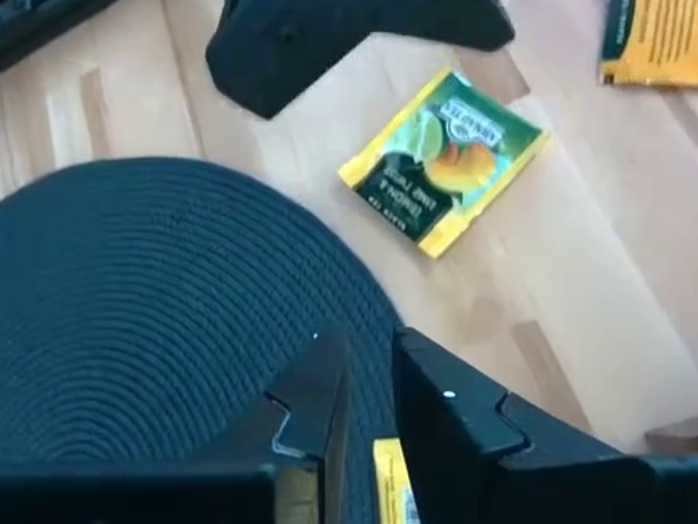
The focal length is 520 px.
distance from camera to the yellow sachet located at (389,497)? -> Roughly 20.7 centimeters.
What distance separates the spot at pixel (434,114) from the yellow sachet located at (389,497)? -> Roughly 17.3 centimeters.
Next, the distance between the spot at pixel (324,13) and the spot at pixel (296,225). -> Roughly 16.4 centimeters.
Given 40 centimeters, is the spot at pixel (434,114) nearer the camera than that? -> Yes.
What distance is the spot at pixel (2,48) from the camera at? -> Roughly 34.8 centimeters.
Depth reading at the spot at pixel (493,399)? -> Roughly 7.4 centimeters.
